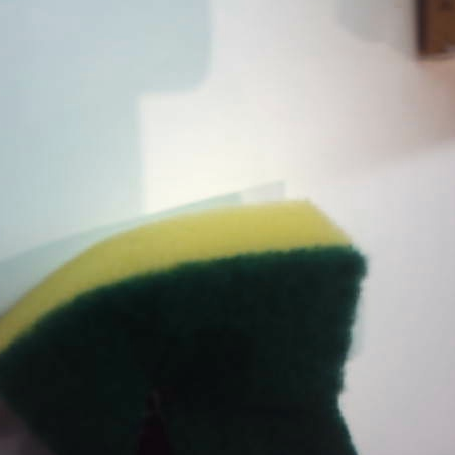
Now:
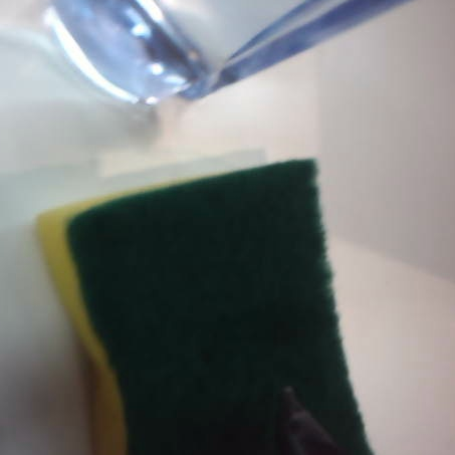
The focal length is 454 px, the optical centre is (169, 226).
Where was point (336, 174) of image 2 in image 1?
out of view
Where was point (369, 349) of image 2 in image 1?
out of view
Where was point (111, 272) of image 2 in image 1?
moved
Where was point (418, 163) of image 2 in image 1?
out of view
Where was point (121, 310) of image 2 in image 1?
moved
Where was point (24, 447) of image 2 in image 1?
out of view
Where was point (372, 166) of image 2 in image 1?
out of view
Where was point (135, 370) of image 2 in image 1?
moved
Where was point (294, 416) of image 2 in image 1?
on the gripper
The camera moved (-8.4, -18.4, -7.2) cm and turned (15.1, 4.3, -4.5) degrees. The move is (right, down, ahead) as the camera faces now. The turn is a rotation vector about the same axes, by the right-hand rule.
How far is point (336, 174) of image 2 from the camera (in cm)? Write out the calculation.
In image 1: out of view, so can't triangulate
Estimated depth ≈ 16.4 cm
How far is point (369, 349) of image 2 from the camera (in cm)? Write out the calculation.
In image 1: out of view, so can't triangulate
Estimated depth ≈ 17.2 cm
